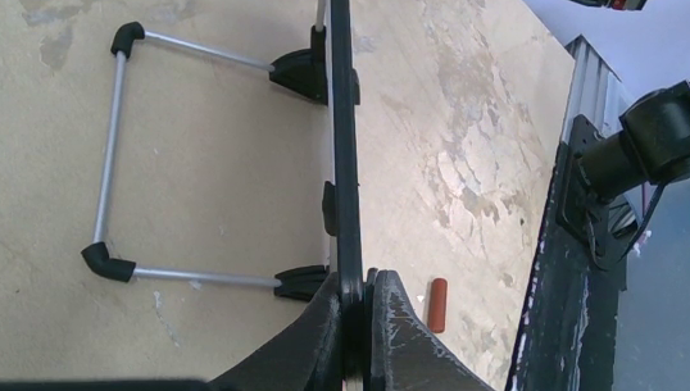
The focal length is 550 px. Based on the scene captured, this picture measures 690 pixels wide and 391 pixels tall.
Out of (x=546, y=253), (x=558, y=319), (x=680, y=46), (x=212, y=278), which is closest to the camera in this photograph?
(x=212, y=278)

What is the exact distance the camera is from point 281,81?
403mm

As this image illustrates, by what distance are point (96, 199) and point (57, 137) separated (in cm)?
3.8

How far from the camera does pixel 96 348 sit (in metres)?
0.269

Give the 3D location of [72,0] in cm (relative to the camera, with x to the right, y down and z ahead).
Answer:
(-16.0, -11.6, 34.0)

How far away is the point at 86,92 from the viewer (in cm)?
32.0

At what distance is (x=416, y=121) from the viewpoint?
48.4cm

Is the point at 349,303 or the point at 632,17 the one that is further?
the point at 632,17

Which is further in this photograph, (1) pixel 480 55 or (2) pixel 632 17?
(2) pixel 632 17

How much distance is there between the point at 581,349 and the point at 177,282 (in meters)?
0.353

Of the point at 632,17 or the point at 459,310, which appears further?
the point at 632,17

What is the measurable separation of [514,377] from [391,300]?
340 millimetres

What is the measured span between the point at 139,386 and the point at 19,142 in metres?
0.296

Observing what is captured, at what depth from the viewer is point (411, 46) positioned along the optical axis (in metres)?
0.530

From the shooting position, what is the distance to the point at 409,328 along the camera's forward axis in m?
0.103

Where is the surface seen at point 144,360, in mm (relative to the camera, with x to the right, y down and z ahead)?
(-97, 81, 279)

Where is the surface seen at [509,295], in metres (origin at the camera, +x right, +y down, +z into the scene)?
(0.140, 0.085, 0.456)

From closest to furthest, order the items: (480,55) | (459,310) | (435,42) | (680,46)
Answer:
(459,310), (435,42), (480,55), (680,46)

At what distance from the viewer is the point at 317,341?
0.316 feet

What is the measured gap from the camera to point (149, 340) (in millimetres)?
283

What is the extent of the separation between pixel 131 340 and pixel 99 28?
0.187 metres

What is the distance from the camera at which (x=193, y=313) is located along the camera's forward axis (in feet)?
0.990

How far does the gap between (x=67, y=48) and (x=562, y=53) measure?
0.635m
